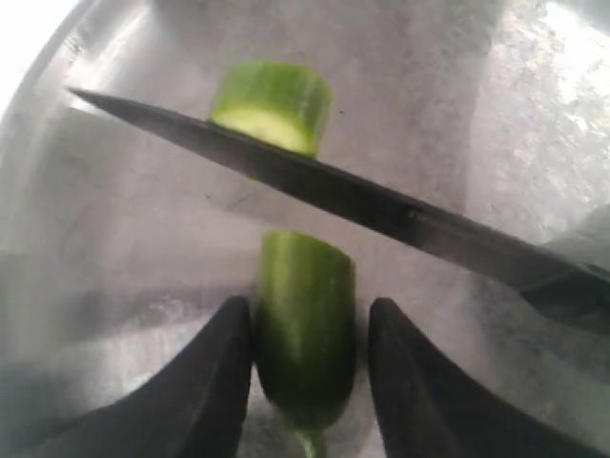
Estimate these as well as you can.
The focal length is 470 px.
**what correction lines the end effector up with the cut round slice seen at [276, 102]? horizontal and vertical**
left by 1 cm, up by 6 cm

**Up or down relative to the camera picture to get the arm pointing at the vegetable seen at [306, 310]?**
up

